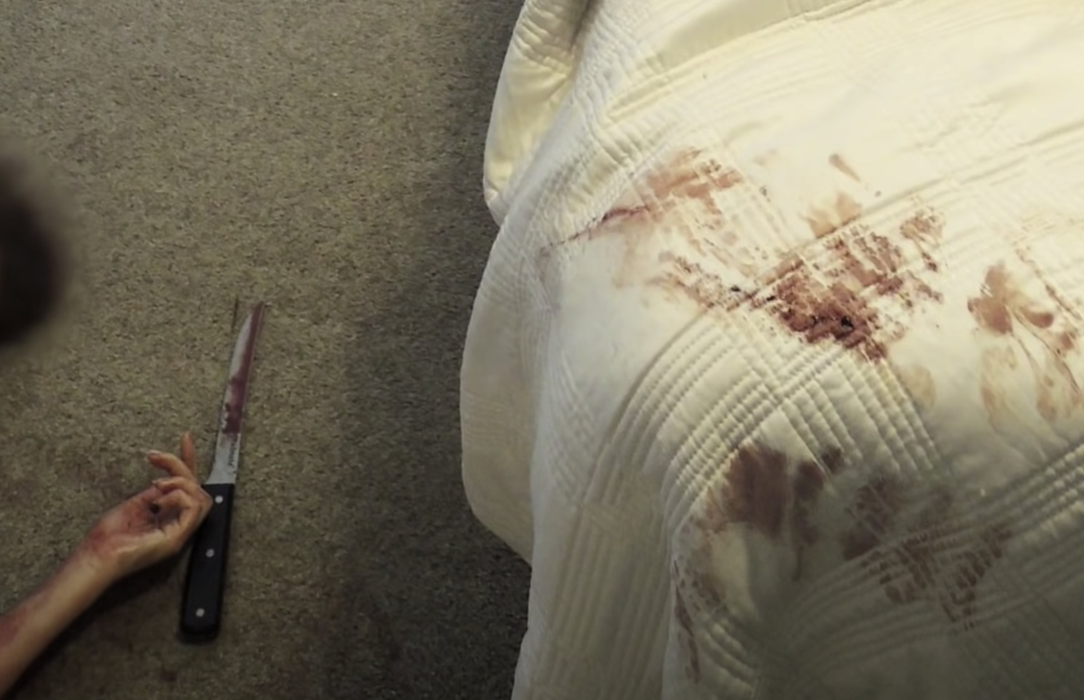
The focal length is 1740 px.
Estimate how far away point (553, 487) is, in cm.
96.4
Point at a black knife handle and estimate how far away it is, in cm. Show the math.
Pixel: (207, 569)
Edge pixels: (195, 642), (222, 483)
Span in pixels = √((222 − 195)² + (642 − 483)²) = 161 px
Actual span ≈ 12.3 cm
Depth = focal length × actual span / span in pixels = 1740 × 12.3 / 161 = 132.9 cm
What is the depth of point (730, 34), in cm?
96.2
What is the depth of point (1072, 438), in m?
0.854
